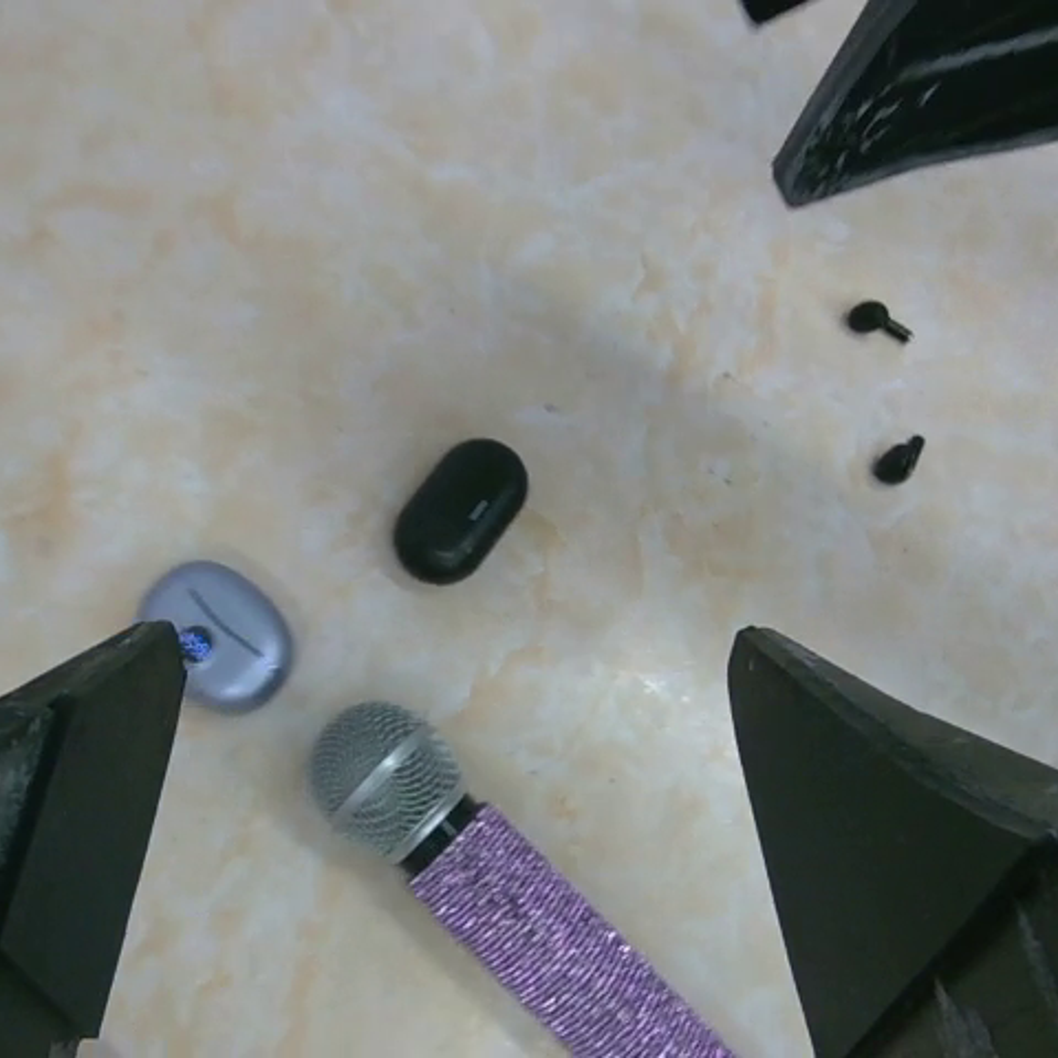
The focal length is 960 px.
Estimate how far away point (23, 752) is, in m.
0.096
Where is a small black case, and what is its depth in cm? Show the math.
Position in the image: (461, 508)
Endpoints: (412, 575), (507, 448)
Span in pixels = √((507 - 412)² + (575 - 448)²) = 159 px
Actual span ≈ 6.5 cm
Distance from the camera = focal length × actual span / span in pixels = 960 × 6.5 / 159 = 39.2 cm
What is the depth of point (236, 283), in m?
0.438
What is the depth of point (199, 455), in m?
0.408
